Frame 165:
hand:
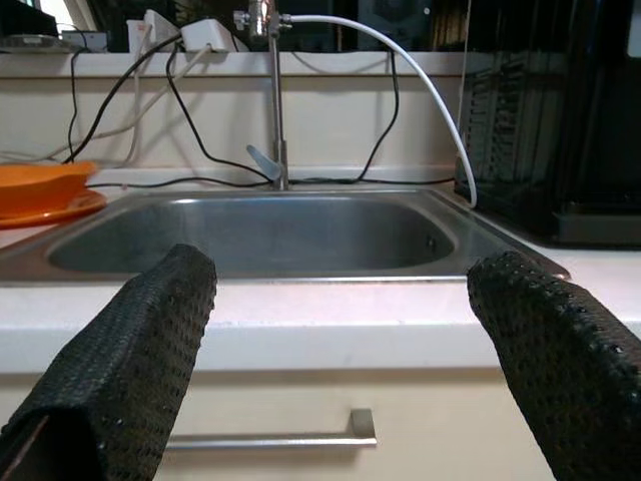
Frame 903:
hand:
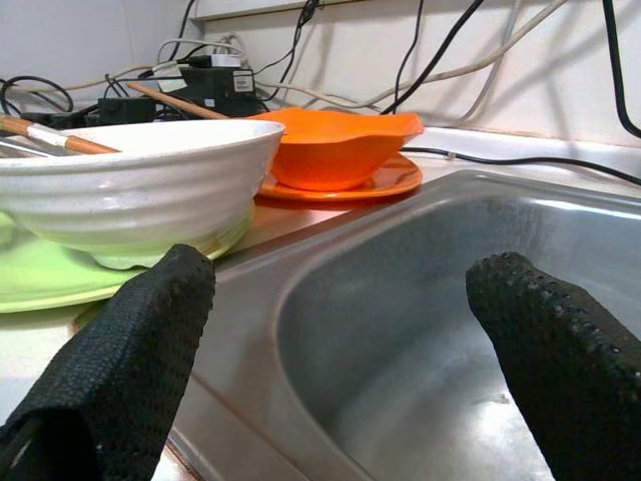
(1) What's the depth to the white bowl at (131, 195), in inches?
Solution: 6.3
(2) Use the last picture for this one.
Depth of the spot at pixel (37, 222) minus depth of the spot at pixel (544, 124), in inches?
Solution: -11.8
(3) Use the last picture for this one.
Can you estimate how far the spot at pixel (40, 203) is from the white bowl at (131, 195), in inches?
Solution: 1.4
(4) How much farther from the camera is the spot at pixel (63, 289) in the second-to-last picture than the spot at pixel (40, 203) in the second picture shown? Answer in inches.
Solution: 6.5
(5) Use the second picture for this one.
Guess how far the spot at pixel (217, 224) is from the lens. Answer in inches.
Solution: 8.2
